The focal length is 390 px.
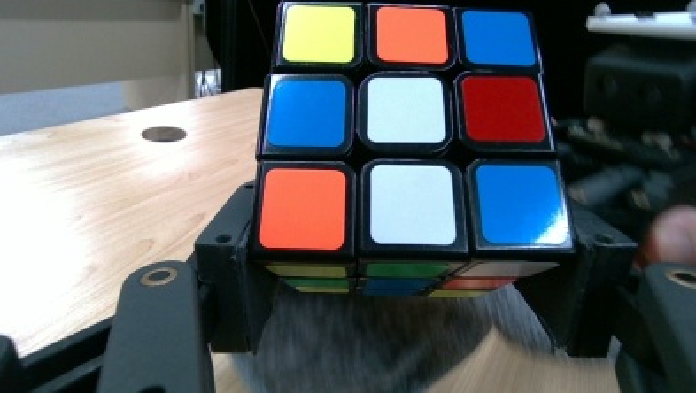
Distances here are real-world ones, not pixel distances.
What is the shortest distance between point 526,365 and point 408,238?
23.1 cm

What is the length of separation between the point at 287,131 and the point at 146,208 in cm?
29.8

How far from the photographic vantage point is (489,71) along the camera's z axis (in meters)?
0.078

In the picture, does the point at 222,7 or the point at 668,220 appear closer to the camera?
the point at 668,220

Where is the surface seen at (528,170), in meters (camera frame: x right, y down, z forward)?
(0.034, -0.005, 0.071)

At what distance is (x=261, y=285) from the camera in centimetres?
8.3

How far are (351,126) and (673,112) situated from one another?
0.550 feet

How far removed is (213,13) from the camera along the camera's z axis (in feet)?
4.904

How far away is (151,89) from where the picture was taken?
167.3 centimetres

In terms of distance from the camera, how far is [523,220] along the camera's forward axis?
68mm

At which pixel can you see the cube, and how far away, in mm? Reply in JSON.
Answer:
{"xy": [408, 131], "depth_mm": 75}

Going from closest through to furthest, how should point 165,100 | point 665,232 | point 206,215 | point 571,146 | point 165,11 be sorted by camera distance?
1. point 665,232
2. point 571,146
3. point 206,215
4. point 165,11
5. point 165,100

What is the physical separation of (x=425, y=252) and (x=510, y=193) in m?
0.019

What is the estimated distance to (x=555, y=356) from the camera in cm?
25.5

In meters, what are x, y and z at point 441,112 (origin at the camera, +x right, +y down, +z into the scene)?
(0.019, -0.017, 0.076)

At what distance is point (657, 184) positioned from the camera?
15.1cm

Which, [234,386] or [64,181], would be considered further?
[64,181]

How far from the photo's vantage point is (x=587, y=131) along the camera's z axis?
0.639 feet
